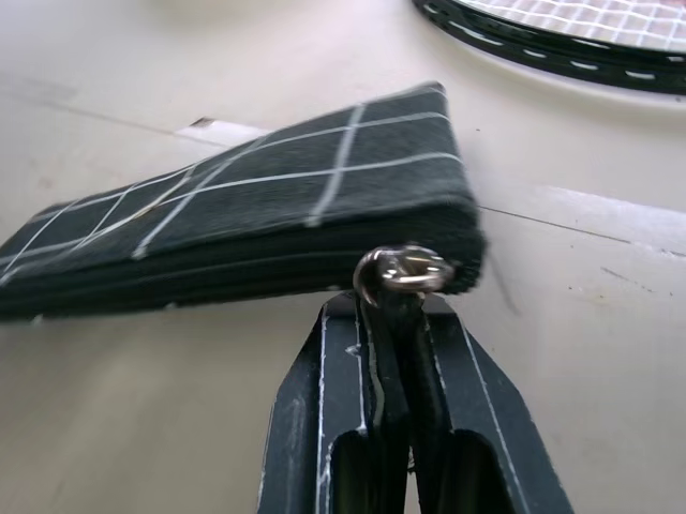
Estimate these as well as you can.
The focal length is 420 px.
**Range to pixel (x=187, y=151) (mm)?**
240mm

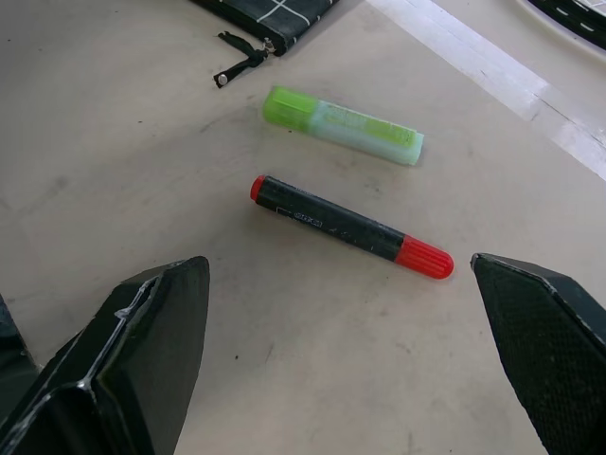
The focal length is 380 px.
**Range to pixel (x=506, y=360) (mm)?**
86mm

